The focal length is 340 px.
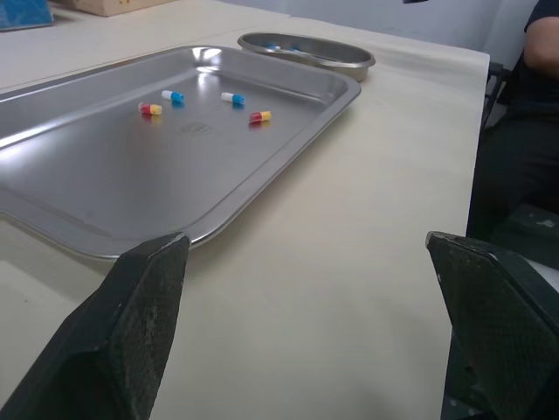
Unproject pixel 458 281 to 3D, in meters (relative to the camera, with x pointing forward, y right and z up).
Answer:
(0.087, 0.044, -0.018)

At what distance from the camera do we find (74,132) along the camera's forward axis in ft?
0.811

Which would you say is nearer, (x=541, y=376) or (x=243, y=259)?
(x=541, y=376)

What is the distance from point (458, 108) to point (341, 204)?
0.247 metres

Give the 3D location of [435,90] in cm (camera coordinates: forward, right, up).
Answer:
(41.0, 18.3, 14.2)

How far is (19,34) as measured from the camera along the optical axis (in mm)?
447

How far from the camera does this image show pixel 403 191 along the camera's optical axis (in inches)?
9.04

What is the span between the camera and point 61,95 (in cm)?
26.6

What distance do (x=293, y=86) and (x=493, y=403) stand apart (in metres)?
0.337

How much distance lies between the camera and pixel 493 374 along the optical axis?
0.073m

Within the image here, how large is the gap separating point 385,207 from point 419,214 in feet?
0.069

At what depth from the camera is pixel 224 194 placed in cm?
20.5

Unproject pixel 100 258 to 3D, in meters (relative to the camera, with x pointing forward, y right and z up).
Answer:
(0.131, -0.070, -0.019)

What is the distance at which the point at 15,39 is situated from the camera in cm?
42.7

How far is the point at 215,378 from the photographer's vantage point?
0.386 feet

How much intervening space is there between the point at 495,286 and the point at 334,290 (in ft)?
0.294

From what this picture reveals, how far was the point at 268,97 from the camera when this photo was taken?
1.122ft

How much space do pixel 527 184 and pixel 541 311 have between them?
0.979 m

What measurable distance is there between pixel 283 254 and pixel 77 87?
0.762 ft

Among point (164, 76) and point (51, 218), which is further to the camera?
point (164, 76)

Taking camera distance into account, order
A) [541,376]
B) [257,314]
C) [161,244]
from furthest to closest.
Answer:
1. [257,314]
2. [161,244]
3. [541,376]

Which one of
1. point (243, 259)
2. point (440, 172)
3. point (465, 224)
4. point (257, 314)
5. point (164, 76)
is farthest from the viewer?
point (164, 76)

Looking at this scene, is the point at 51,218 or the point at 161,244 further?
the point at 51,218
